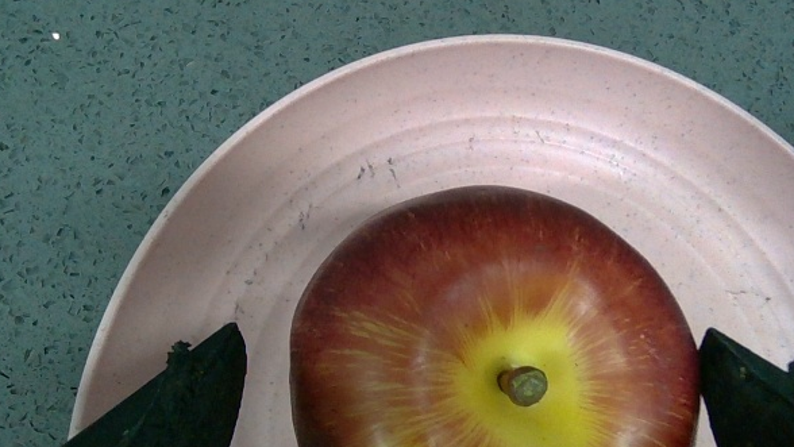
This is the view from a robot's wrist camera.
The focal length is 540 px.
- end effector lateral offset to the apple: Right 0.2 centimeters.
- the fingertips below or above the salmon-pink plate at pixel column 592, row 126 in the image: Below.
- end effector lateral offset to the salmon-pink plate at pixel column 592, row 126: Right 4.5 centimeters.
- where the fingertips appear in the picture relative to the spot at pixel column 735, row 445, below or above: Above.
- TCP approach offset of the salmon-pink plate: 8.6 centimeters.
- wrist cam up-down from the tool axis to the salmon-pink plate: Up 1.6 centimeters.
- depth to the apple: 8.3 centimeters.
